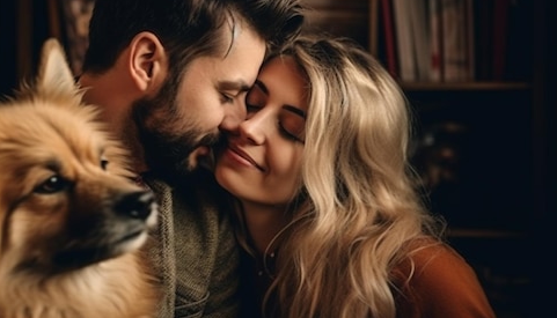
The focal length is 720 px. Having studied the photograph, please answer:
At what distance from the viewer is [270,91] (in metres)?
1.79

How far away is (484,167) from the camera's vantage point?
2770mm

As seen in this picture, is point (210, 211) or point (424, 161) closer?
point (210, 211)

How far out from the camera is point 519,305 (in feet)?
8.55

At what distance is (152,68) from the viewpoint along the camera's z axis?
5.78ft

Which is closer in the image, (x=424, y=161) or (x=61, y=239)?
(x=61, y=239)

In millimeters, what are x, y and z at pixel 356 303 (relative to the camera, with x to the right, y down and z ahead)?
(175, 327, 1645)

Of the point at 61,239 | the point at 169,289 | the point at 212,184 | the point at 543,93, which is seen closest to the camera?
the point at 61,239

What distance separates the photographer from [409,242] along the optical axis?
1712 mm

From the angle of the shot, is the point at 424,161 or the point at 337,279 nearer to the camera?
the point at 337,279

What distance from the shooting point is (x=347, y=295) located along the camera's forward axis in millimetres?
1658

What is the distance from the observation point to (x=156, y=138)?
174cm

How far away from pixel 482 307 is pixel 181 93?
0.85 metres

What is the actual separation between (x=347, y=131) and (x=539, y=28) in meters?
1.05

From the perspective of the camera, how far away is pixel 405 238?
5.60 feet

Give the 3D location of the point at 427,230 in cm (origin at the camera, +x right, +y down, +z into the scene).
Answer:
(39, 19, 188)

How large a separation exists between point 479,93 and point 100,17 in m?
1.49

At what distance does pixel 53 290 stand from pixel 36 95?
380 mm

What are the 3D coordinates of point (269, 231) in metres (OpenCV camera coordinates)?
(-0.02, 0.19, 1.88)

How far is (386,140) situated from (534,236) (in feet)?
3.24

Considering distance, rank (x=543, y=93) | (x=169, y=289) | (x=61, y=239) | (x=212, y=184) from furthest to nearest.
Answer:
1. (x=543, y=93)
2. (x=212, y=184)
3. (x=169, y=289)
4. (x=61, y=239)

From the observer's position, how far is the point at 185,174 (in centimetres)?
181

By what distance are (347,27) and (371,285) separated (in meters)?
1.32
